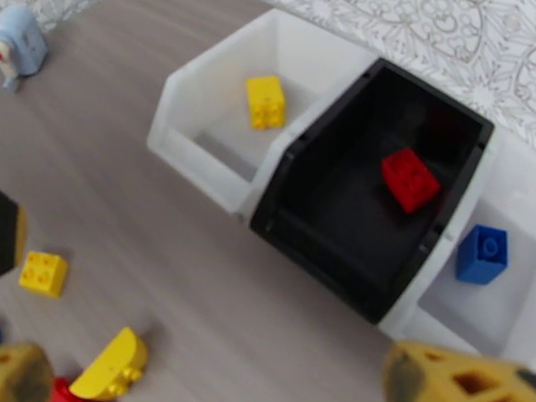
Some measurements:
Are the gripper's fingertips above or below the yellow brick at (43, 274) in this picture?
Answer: In the picture, the gripper's fingertips are below the yellow brick at (43, 274).
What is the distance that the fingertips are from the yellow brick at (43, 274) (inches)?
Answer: From the end effector fingertips to the yellow brick at (43, 274) it is 10.1 in.
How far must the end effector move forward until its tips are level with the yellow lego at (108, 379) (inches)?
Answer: The yellow lego at (108, 379) lies ahead of the gripper tips, along the gripper axis, by 3.5 in.
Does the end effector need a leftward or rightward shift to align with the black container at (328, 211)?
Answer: The black container at (328, 211) is positioned to the gripper's right.
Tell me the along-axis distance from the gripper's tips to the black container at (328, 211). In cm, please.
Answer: Depth-wise, along the approach, the black container at (328, 211) lies in front of the fingers by 21.7 cm.
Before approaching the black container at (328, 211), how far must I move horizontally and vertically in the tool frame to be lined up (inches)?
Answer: To line the gripper up with the black container at (328, 211) in its own frame, it should move 3.4 in right and 3.7 in down.
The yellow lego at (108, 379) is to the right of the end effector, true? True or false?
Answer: false
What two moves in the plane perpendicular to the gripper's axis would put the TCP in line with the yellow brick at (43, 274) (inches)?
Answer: The in-plane displacement from the gripper axis to the yellow brick at (43, 274) amounts to 5.8 in left and 5.0 in down.
